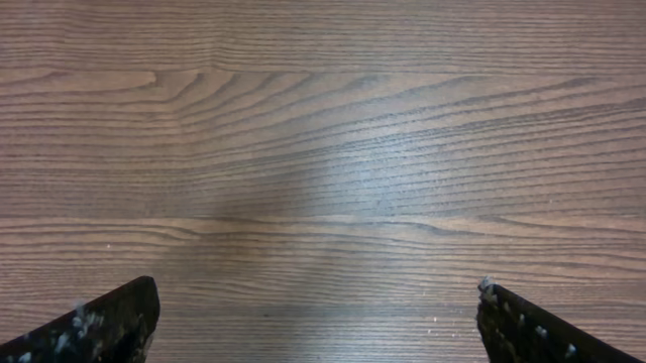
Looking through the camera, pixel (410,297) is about 0.271 m away.
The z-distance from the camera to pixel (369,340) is 0.268 m.
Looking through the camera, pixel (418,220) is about 0.275 m away.
